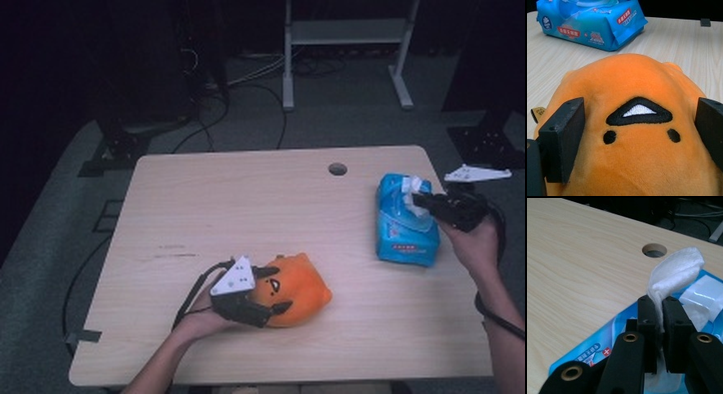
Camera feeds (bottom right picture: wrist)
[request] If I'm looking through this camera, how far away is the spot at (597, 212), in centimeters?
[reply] 47.7
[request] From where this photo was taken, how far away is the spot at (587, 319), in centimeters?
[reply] 25.4
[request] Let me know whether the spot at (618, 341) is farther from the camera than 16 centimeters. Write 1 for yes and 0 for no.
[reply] 0
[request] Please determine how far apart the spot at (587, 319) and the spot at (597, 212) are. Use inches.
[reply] 13.4
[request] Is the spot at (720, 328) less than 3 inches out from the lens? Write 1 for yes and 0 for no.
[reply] 0
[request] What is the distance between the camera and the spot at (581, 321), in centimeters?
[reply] 25.2
